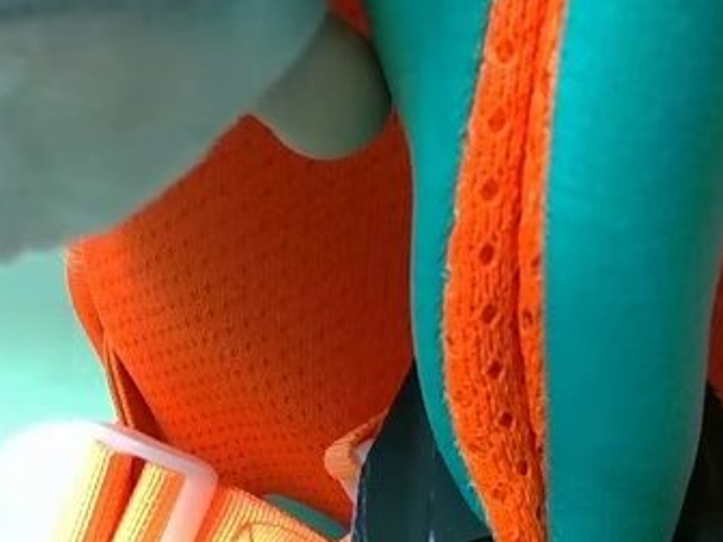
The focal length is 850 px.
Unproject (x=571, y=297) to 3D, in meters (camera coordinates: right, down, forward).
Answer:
(0.016, 0.002, 0.061)

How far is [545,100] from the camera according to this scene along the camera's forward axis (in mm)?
57

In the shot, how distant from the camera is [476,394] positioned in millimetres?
68

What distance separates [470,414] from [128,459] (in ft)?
0.265

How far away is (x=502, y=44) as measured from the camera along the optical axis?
0.058 m

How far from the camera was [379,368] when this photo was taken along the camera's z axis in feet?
0.451

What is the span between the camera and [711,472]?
8.1 cm

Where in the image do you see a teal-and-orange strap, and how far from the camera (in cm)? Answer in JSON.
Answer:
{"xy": [597, 186], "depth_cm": 5.7}

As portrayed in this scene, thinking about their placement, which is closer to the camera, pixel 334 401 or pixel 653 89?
pixel 653 89

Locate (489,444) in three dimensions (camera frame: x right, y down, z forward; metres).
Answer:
(0.011, 0.014, 0.070)

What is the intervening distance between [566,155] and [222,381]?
0.101m

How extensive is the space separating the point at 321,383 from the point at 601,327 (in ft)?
0.275

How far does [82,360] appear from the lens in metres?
0.292

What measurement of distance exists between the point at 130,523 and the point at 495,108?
9.9 cm

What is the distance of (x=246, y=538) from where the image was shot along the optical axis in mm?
128

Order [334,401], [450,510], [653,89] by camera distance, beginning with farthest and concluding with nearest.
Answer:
1. [334,401]
2. [450,510]
3. [653,89]

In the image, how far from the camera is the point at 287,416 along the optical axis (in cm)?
14.5

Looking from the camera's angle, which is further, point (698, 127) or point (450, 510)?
point (450, 510)
